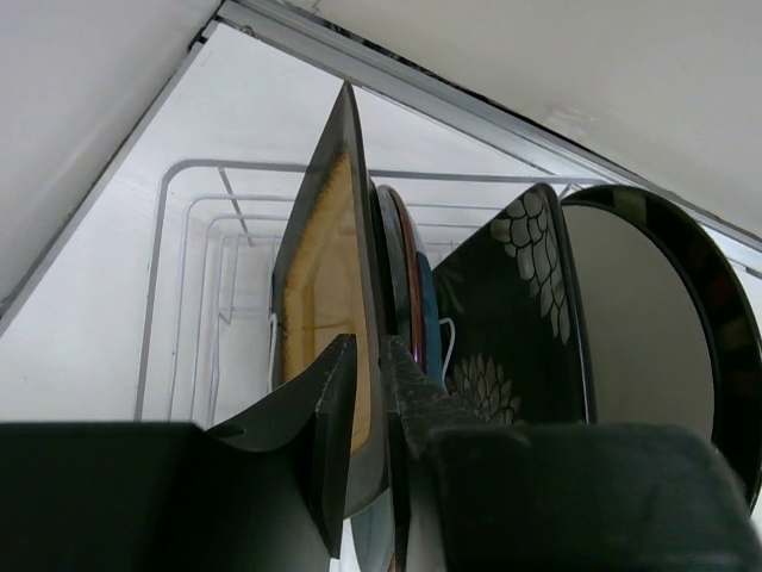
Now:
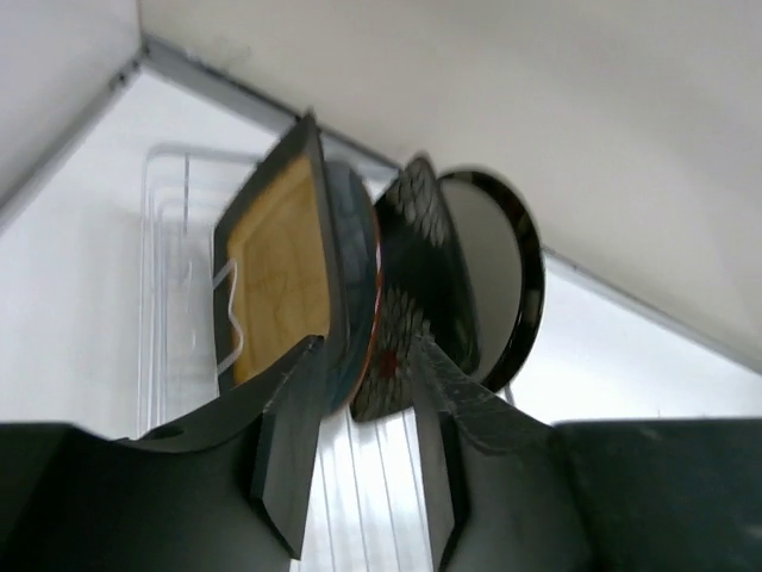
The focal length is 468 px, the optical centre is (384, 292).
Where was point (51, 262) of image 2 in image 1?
[108, 284]
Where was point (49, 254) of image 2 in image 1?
[106, 274]
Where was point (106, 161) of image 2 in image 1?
[171, 152]
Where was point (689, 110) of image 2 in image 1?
out of view
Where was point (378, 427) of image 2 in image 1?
hidden
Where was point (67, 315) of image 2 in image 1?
[120, 347]
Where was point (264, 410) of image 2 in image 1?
on the gripper
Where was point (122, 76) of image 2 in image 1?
[202, 31]
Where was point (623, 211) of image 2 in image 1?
out of view
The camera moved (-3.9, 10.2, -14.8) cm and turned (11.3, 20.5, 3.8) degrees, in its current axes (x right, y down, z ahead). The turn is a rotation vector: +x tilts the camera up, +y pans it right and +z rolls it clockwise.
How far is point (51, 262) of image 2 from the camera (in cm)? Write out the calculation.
In image 1: (108, 284)
Lens distortion: small
Corrected for the turn = (108, 284) rotated by (-11.3, -20.5, -3.8) degrees = (-204, 426)
Disparity in x = -204 − 51 = -255 px
Pixels from centre = -204 − 384 = -588 px
Depth = (focal length × move right − pixels from centre × move ahead) ÷ disparity = (468 × (-3.9) − (-588) × (-14.8)) ÷ (-255) = (-1825.2 − 8702.4) ÷ (-255) = -10527.6 ÷ (-255) = 41.3 cm
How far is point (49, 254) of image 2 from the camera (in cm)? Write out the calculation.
In image 1: (106, 274)
Lens distortion: small
Corrected for the turn = (106, 274) rotated by (-11.3, -20.5, -3.8) degrees = (-206, 412)
Disparity in x = -206 − 49 = -255 px
Pixels from centre = -206 − 384 = -590 px
Depth = (focal length × move right − pixels from centre × move ahead) ÷ disparity = (468 × (-3.9) − (-590) × (-14.8)) ÷ (-255) = (-1825.2 − 8732) ÷ (-255) = -10557.2 ÷ (-255) = 41.4 cm
